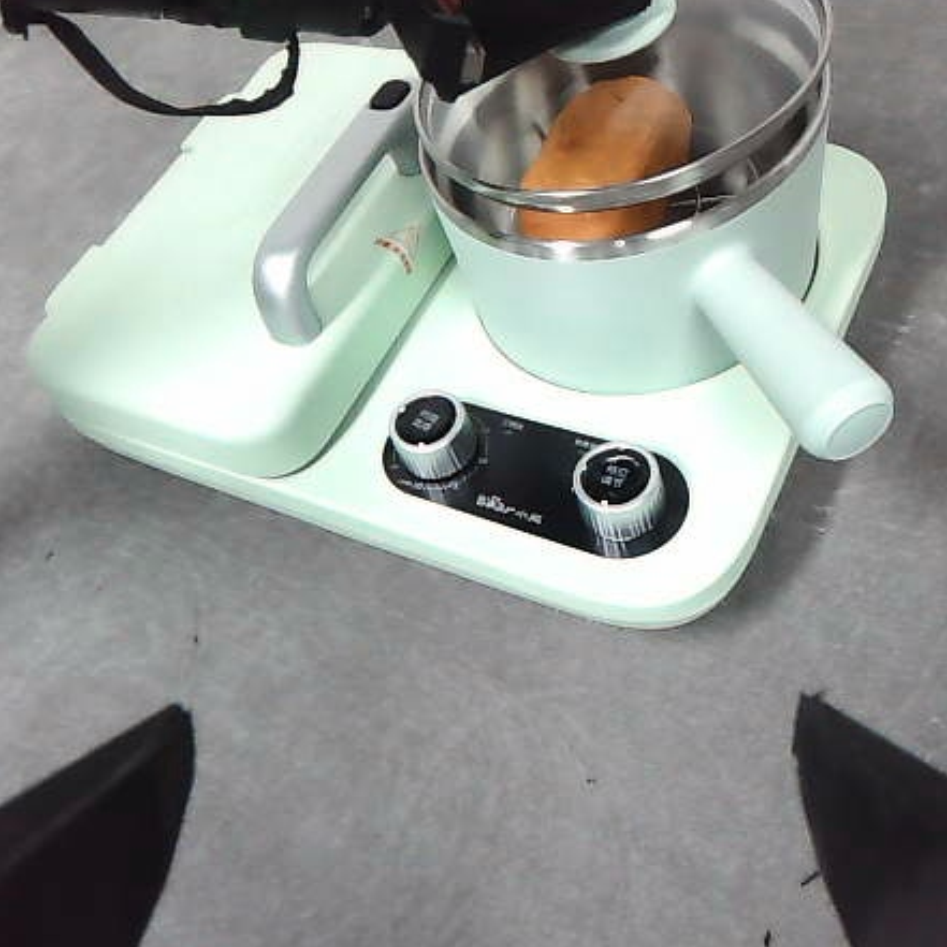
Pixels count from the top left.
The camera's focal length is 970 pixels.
Question: How far forward is the orange-brown potato located at (623, 129), measured from the fingertips along where the gripper points?
A. 19.2 cm
B. 12.6 cm
C. 8.3 cm
D. 29.2 cm
Answer: D

Question: how far should the hand go to the side and up or down to be in front of the orange-brown potato located at (623, 129)
A. right: 5.1 cm; up: 7.0 cm
B. right: 5.1 cm; down: 7.0 cm
C. left: 5.1 cm; up: 7.0 cm
D. left: 5.1 cm; down: 7.0 cm
Answer: A

